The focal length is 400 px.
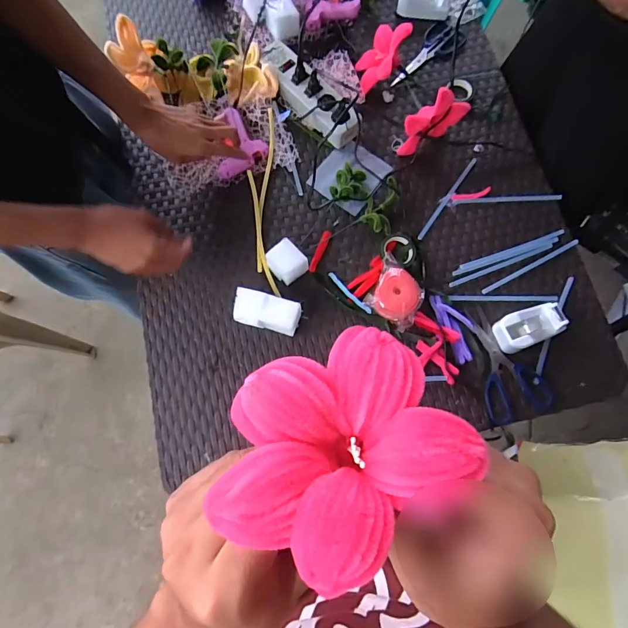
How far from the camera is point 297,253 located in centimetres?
63.4

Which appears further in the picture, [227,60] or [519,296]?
[227,60]

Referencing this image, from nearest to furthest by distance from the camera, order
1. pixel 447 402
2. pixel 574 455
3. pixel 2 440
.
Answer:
pixel 447 402 → pixel 574 455 → pixel 2 440

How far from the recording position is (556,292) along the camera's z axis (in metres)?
0.667

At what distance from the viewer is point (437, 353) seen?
24.76 inches

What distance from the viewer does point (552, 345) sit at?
2.078 ft

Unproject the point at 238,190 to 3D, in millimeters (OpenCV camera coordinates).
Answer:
(-132, -218, 711)

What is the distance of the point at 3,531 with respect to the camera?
4.121ft

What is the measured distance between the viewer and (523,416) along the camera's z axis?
24.40 inches

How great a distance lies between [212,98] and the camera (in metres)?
0.742

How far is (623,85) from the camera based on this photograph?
2.516ft

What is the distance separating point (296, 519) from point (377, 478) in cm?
3.7

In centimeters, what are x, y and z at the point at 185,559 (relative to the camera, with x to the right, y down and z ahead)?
(-5.4, 10.3, 17.0)

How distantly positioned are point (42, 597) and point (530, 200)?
1742 millimetres

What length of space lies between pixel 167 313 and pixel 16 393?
108.9cm

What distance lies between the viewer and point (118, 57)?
2.194 feet

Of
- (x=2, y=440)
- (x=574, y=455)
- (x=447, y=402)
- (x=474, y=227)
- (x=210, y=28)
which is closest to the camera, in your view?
(x=447, y=402)

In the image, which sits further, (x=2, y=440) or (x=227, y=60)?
(x=2, y=440)

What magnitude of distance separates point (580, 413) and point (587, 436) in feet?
0.239

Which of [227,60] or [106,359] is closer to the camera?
[227,60]

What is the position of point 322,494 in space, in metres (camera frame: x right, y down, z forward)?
(0.003, 0.070, 0.157)

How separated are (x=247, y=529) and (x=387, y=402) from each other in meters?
0.073

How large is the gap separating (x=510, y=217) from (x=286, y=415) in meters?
0.677
